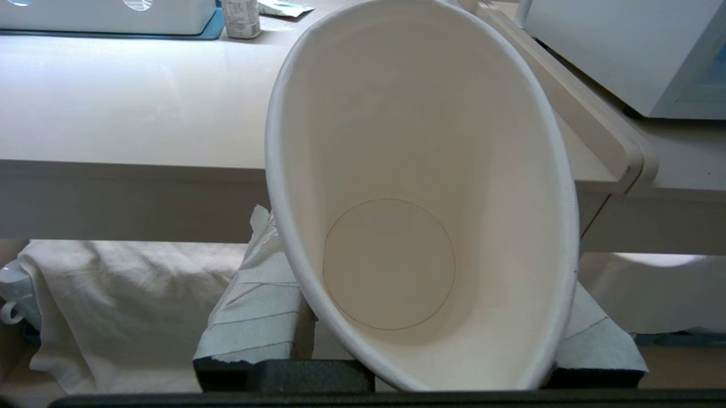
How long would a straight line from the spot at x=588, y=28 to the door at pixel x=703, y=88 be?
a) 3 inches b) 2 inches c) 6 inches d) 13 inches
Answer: c)
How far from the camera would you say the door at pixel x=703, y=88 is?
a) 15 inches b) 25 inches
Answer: a)
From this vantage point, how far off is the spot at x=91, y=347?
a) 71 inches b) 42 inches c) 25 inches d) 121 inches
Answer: c)
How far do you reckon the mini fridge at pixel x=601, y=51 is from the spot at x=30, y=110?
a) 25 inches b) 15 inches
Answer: a)
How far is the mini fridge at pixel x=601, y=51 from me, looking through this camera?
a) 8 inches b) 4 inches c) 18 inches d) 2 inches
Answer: c)
